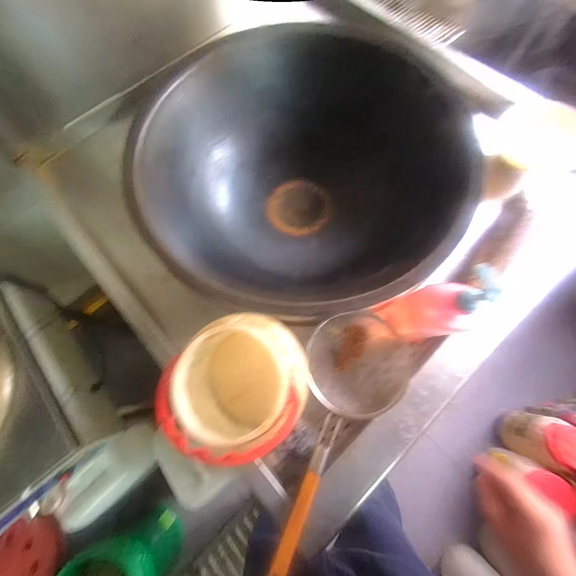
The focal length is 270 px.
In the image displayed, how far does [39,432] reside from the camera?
595 mm

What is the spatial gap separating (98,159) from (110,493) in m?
1.03

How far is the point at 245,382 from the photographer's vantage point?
1.664 ft

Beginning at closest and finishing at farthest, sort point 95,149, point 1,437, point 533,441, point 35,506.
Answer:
point 1,437
point 35,506
point 95,149
point 533,441

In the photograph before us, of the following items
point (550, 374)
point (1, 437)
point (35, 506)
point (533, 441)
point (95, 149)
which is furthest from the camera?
point (550, 374)

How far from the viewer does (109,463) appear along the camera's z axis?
84.6cm

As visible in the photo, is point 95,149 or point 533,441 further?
point 533,441

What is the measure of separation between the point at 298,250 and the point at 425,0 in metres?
1.38

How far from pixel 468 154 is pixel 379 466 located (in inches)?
28.32

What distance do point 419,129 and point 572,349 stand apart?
1.44 metres

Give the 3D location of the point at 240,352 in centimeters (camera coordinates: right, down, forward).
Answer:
(-8.6, 11.5, 48.3)

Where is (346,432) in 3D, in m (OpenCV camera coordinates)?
(0.115, 0.283, 0.529)

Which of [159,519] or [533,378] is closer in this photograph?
[159,519]

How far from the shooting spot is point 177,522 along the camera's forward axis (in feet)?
3.62

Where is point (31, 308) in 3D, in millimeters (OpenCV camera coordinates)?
(-706, 56, 738)

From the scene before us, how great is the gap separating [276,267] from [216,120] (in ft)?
1.57

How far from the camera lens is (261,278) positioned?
2.302 feet

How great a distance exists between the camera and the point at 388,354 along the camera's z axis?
0.54 meters

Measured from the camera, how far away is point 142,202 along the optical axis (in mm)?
650

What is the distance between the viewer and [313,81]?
802mm

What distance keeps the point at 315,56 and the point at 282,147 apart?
0.25 m

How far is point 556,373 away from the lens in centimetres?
137.8
